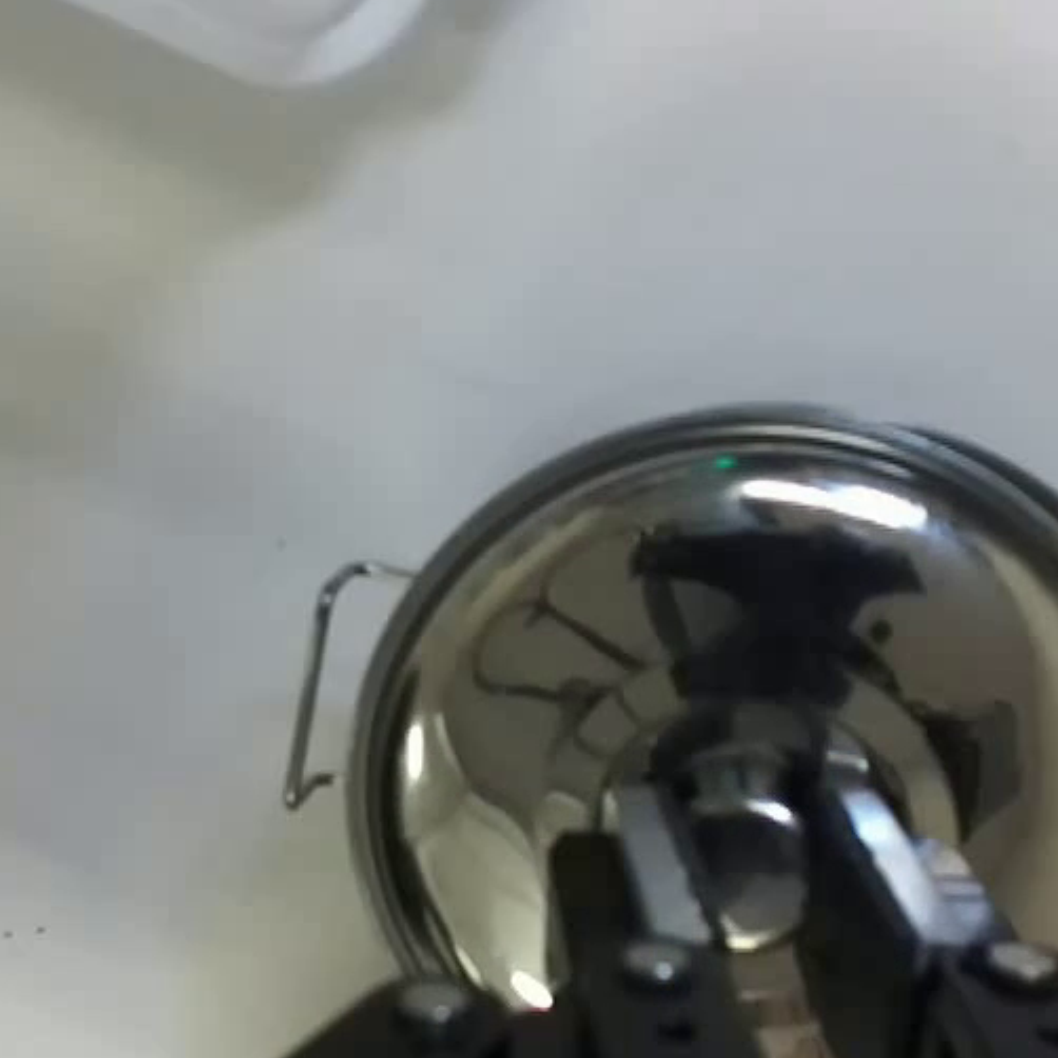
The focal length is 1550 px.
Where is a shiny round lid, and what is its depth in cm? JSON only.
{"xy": [768, 586], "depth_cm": 17.6}
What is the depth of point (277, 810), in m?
0.249
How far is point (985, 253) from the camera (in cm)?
20.6
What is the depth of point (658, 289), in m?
0.212
